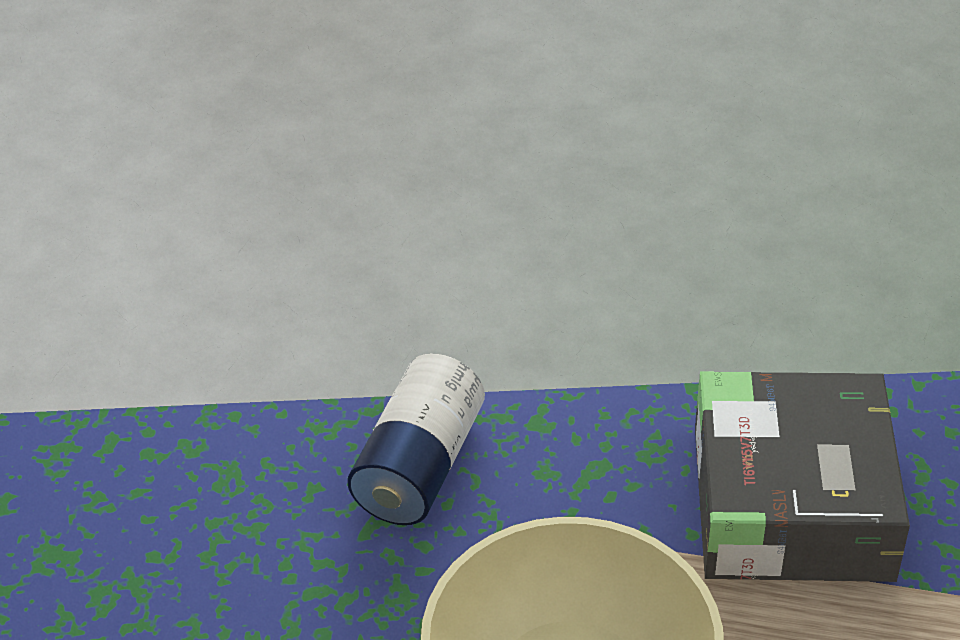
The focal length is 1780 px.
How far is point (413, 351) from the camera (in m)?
1.896
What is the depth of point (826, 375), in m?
0.678
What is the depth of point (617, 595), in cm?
63.5
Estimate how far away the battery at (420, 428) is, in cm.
69.4
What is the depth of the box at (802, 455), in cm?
69.1
